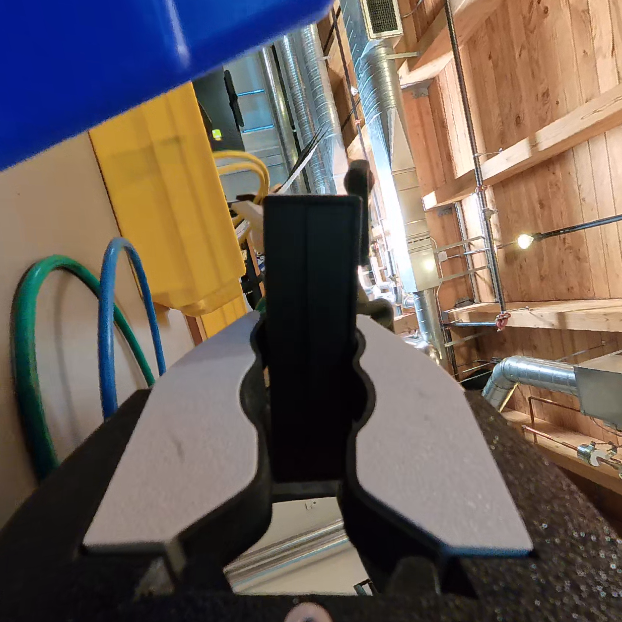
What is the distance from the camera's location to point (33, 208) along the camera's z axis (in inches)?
8.03

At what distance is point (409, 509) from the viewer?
0.064 m

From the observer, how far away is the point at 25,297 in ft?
0.511

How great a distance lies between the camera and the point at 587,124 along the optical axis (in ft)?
8.180

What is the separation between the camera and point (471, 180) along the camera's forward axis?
11.965 feet

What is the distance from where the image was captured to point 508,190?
376.4cm

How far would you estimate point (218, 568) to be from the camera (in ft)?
0.180

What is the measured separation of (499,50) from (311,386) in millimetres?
4299

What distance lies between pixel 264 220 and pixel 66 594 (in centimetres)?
8.4

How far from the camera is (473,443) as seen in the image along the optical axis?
0.077 m

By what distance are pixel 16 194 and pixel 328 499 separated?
15.060 ft

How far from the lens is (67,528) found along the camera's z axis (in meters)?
0.061

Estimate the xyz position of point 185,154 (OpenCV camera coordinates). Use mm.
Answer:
(-116, -142, 397)

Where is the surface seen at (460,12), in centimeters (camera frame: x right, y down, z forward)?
(115.7, -225.2, 339.1)

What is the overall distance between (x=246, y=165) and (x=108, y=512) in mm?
537

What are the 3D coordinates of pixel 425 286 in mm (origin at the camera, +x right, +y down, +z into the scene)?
(1159, -201, 4096)
